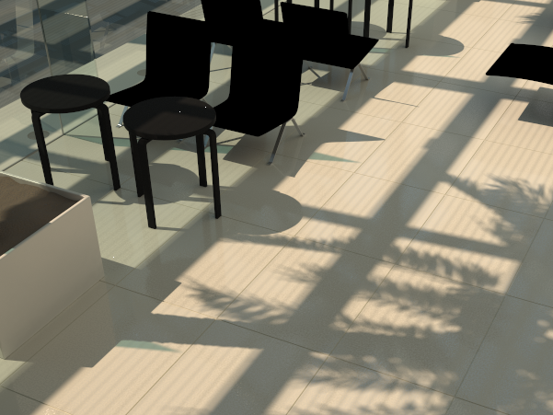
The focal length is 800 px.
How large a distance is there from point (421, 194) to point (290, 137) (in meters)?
1.51

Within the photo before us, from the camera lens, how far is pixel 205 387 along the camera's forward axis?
4.70 metres

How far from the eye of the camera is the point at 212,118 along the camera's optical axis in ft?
20.0

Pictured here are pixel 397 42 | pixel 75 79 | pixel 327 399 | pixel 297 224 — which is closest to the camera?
pixel 327 399

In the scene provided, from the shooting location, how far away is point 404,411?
14.8 ft

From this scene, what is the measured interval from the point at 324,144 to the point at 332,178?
656 mm

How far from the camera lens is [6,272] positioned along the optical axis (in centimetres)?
482

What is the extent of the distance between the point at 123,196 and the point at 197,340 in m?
1.98

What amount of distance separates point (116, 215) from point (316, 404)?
8.53ft

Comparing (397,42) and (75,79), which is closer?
(75,79)

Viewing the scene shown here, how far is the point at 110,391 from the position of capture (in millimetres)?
4687

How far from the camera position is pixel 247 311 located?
17.5 feet

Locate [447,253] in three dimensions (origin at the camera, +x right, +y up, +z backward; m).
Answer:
(1.27, -0.34, -5.90)

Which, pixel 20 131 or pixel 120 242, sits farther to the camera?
pixel 20 131

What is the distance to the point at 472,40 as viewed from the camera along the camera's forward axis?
976 cm

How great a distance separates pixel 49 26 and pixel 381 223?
3.27 meters

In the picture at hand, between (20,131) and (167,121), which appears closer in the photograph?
(167,121)

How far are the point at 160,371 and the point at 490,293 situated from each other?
232 centimetres

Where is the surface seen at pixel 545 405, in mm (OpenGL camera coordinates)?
(1573, -1149, -4525)

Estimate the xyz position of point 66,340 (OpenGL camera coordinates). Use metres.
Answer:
(-1.34, -0.84, -5.10)

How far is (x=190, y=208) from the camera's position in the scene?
21.3 ft

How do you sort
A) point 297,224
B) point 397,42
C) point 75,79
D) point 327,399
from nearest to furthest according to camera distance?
point 327,399
point 297,224
point 75,79
point 397,42

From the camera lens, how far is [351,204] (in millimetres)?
6527
